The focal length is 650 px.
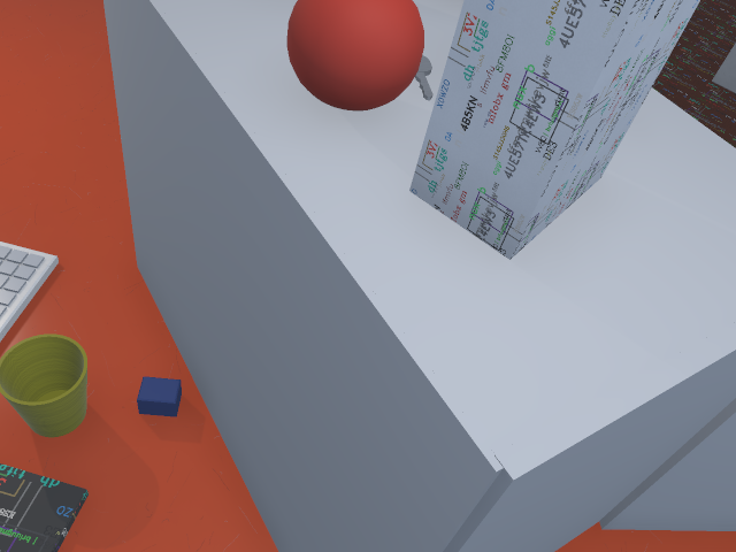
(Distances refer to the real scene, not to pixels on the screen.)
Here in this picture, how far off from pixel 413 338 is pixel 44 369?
1.558 ft

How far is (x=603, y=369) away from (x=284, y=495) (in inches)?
11.97

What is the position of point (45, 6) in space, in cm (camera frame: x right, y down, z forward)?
(-55.2, -46.2, 110.7)

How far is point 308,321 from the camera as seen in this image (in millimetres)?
352

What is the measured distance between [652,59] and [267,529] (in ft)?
1.60

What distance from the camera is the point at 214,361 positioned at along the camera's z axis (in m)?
0.57

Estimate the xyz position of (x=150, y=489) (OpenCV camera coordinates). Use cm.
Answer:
(-19.9, 19.5, 59.1)

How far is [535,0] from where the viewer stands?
0.24 metres

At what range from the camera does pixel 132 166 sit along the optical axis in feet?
2.03

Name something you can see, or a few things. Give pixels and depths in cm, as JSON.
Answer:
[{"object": "cup", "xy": [45, 380], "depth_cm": 62.1}, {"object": "block", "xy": [159, 397], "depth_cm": 62.3}]

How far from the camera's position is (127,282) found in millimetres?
744

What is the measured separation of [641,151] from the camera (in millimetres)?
403

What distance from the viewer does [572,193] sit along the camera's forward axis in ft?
1.10

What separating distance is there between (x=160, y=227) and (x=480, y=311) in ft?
1.29

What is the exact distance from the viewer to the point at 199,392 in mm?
666
